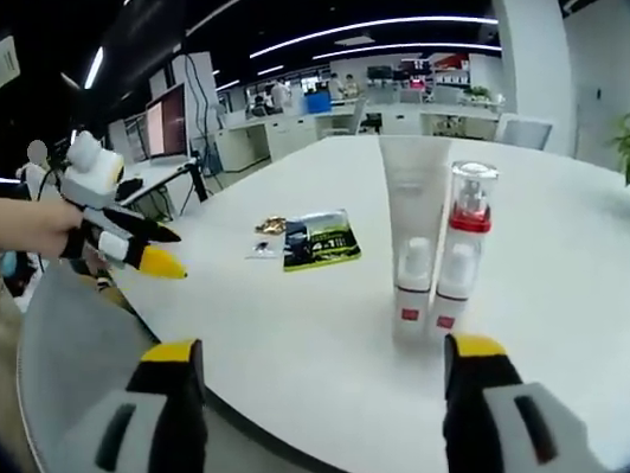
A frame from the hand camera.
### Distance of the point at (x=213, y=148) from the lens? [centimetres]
Looks like 373.3 cm.

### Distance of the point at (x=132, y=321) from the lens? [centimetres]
Looks like 29.7 cm.

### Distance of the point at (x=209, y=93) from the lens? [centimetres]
Looks like 387.4 cm.

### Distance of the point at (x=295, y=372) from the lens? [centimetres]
Looks like 22.2 cm.

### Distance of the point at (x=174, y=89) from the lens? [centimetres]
Looks like 56.5 cm.

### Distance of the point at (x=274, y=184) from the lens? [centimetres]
Looks like 71.0 cm.

